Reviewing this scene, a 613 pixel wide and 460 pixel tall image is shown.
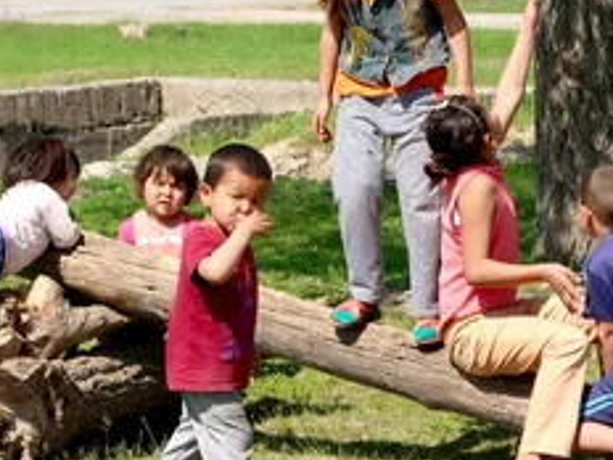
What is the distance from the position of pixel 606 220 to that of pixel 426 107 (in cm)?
89

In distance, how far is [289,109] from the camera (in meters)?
19.8

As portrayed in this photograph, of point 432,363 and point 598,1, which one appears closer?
point 432,363

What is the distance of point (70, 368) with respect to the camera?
8.40 meters

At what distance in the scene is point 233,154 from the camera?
734 centimetres

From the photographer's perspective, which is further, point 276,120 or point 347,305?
point 276,120

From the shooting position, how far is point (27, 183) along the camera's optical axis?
27.8ft

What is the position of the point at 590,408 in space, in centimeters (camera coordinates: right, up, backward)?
(93, -58, -786)

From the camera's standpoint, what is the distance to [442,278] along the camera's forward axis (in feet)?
26.8

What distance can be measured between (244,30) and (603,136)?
18.0 m

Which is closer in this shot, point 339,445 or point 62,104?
point 339,445

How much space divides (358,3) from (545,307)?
4.19 ft

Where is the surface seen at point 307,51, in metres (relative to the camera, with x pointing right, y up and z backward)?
(0.01, 1.95, -26.06)

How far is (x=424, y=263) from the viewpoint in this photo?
837 cm

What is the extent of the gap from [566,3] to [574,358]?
3656 millimetres

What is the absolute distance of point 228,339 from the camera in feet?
24.1

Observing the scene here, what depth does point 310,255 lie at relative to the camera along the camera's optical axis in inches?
501

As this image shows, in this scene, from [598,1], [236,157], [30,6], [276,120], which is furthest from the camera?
[30,6]

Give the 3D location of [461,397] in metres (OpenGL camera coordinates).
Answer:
(0.53, -0.57, -8.18)

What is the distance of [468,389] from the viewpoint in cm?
816

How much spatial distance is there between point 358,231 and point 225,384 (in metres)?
1.30

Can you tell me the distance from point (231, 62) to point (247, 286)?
57.8ft

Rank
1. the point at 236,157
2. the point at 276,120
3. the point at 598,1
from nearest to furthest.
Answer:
1. the point at 236,157
2. the point at 598,1
3. the point at 276,120
